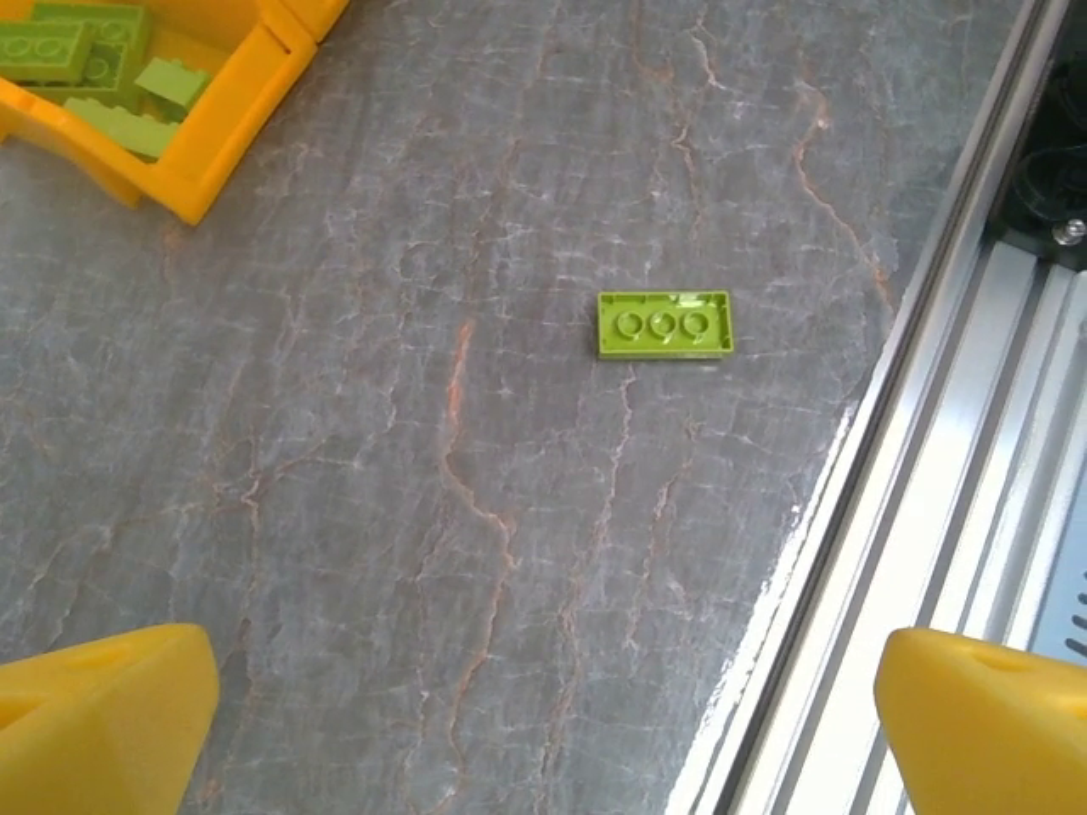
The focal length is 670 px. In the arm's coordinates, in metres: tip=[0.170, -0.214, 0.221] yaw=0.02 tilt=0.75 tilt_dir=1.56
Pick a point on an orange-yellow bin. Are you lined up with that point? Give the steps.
Orange-yellow bin: at (238, 136)
Where the gripper would land if lowered vertically: (536, 627)
Error right in the picture ≈ -0.148 m
Error up in the picture ≈ 0.235 m
Picture right, in the arm's axes = (cos(yaw), sin(yaw)) = (cos(0.02), sin(0.02)) = (1.000, 0.020)
Picture up, in the arm's axes = (-sin(yaw), cos(yaw)) = (-0.020, 1.000)
Move = error right * picture right + error up * picture up = -0.148 * (1.000, 0.020) + 0.235 * (-0.020, 1.000) = (-0.153, 0.232) m
Goal = tip + move = (0.170, -0.214) + (-0.153, 0.232) = (0.017, 0.018) m
Length of the move = sqrt((-0.153)^2 + 0.232^2) = 0.278 m
Lined up (within 0.02 m)? 0.278 >= 0.02, so no
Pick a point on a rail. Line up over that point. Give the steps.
Rail: at (960, 459)
Where the gripper would land if lowered vertically: (536, 627)
Error right in the picture ≈ 0.204 m
Error up in the picture ≈ 0.075 m
Picture right, in the arm's axes = (cos(yaw), sin(yaw)) = (cos(0.02), sin(0.02)) = (1.000, 0.020)
Picture up, in the arm's axes = (-sin(yaw), cos(yaw)) = (-0.020, 1.000)
Move = error right * picture right + error up * picture up = 0.204 * (1.000, 0.020) + 0.075 * (-0.020, 1.000) = (0.202, 0.079) m
Goal = tip + move = (0.170, -0.214) + (0.202, 0.079) = (0.372, -0.135) m
Length of the move = sqrt(0.202^2 + 0.079^2) = 0.217 m
Lined up before moving (within 0.02 m)? 0.217 >= 0.02, so no
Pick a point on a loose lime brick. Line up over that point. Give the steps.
Loose lime brick: at (664, 325)
Where the gripper would land if lowered vertically: (536, 627)
Error right in the picture ≈ 0.064 m
Error up in the picture ≈ 0.142 m
Picture right, in the arm's axes = (cos(yaw), sin(yaw)) = (cos(0.02), sin(0.02)) = (1.000, 0.020)
Picture up, in the arm's axes = (-sin(yaw), cos(yaw)) = (-0.020, 1.000)
Move = error right * picture right + error up * picture up = 0.064 * (1.000, 0.020) + 0.142 * (-0.020, 1.000) = (0.061, 0.143) m
Goal = tip + move = (0.170, -0.214) + (0.061, 0.143) = (0.231, -0.071) m
Length of the move = sqrt(0.061^2 + 0.143^2) = 0.155 m
Lined up before moving (within 0.02 m)? 0.155 >= 0.02, so no
